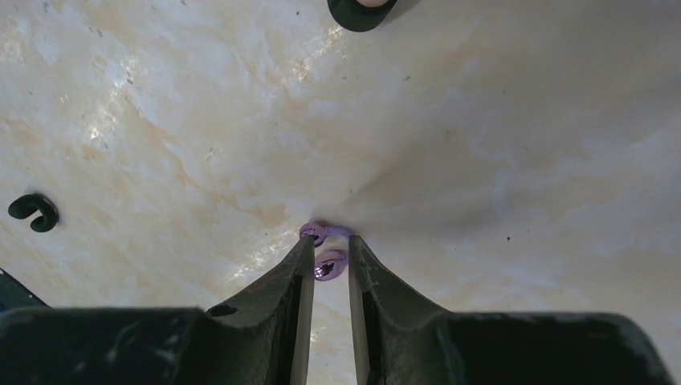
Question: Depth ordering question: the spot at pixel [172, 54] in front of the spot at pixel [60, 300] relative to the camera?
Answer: Yes.

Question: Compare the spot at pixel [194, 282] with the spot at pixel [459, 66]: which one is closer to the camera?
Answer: spot at pixel [459, 66]

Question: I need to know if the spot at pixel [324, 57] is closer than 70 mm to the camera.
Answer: No.

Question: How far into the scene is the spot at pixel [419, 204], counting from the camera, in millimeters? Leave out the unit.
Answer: 150

